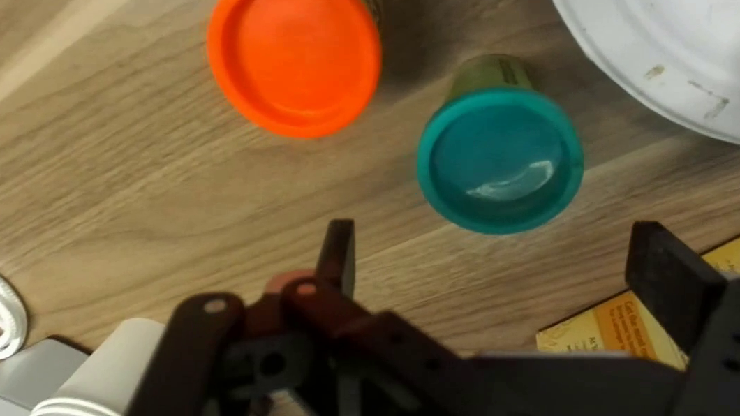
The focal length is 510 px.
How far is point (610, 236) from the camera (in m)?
0.23
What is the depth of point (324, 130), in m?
0.16
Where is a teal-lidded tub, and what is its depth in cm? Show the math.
Location: (499, 158)
Edges: (429, 204), (555, 103)
Size in the image = √((555 − 429)² + (204 − 103)²) = 161 px
Physical size ≈ 5.0 cm
Depth = focal length × physical size ÷ size in the image = 510 × 5.0 ÷ 161 = 15.8 cm
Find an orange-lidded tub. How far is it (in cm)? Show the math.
Location: (297, 49)
Edges: (207, 51), (381, 51)
Size in the image = 381 − 207 = 174 px
Physical size ≈ 5.1 cm
Depth = focal length × physical size ÷ size in the image = 510 × 5.1 ÷ 174 = 14.9 cm
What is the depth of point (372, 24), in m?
0.14
